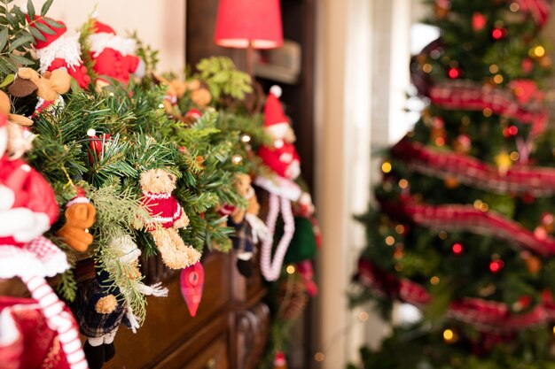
Ranking the teddy bear located at <166, 219> and the santa claus figurine located at <277, 183> by distance from the camera, which comes out farther?
[1] the santa claus figurine
[2] the teddy bear
[1] the santa claus figurine
Of the spot at <505, 216> and the spot at <31, 280>, which one is farther from the camera?
[1] the spot at <31, 280>
[2] the spot at <505, 216>
[2] the spot at <505, 216>
So how far away from us is the hanging ornament located at <78, 222> in this picture?
[1] 630 millimetres
[2] 1057 millimetres
[3] 376 millimetres
[2] 1057 millimetres
How far into the scene is the spot at <10, 182>, counting from the camera?
[1] 111 millimetres
[2] 985 millimetres
[3] 230 millimetres
[4] 476 millimetres
[2] 985 millimetres
